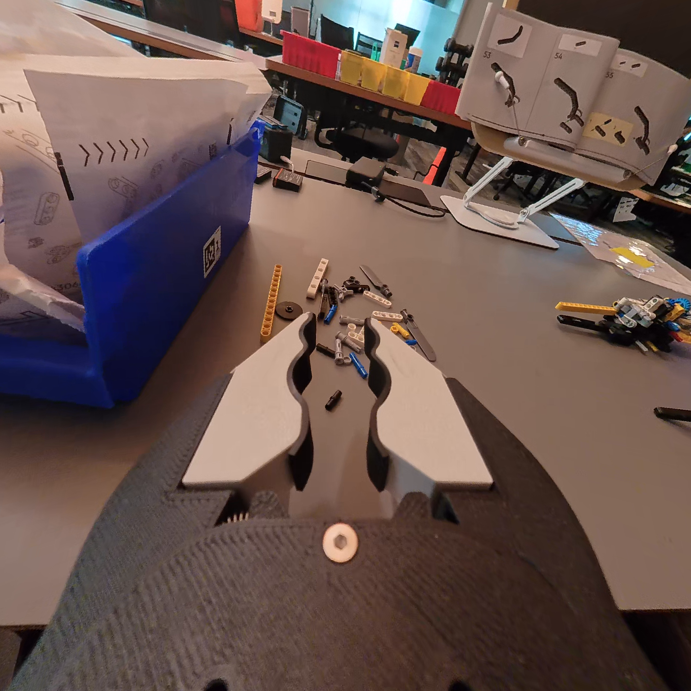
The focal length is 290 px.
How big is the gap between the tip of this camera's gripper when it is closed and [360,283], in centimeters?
17.6

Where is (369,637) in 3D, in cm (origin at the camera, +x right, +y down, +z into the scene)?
(0.3, 4.1, 4.0)

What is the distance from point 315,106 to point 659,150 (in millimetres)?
1538

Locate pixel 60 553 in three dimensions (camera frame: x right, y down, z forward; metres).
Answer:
(-0.118, 0.086, 0.121)

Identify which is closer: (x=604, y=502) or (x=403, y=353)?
(x=403, y=353)

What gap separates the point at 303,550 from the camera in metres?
0.049

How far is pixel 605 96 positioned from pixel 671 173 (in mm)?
2445

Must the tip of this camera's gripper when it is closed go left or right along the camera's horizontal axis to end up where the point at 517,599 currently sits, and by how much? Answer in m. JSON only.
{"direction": "right", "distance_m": 0.026}

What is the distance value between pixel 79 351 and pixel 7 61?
11.8 centimetres

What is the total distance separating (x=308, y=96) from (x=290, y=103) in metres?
1.256

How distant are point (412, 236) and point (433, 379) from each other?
405 millimetres

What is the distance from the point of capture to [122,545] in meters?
0.053

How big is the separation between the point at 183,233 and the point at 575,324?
1.352 ft

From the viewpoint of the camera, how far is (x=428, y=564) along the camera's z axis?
48mm

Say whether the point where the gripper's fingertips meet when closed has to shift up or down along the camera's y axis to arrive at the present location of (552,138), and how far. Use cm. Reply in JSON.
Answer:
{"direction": "up", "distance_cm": 28.5}

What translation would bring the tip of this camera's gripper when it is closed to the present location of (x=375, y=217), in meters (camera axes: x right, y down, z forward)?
(0.049, -0.192, 0.313)

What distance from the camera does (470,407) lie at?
0.271 ft

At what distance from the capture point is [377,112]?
1569 millimetres

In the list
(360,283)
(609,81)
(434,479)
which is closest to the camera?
(434,479)

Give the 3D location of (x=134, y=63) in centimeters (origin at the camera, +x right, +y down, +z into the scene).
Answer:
(-10.5, -14.1, 14.5)

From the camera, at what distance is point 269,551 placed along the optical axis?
49 mm

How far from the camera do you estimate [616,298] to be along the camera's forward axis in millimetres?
463

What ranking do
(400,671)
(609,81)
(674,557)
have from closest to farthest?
(400,671) < (674,557) < (609,81)

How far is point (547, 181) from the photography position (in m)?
4.167

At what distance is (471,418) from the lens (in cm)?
7.9

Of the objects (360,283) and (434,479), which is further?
(360,283)

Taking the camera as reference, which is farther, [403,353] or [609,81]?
[609,81]
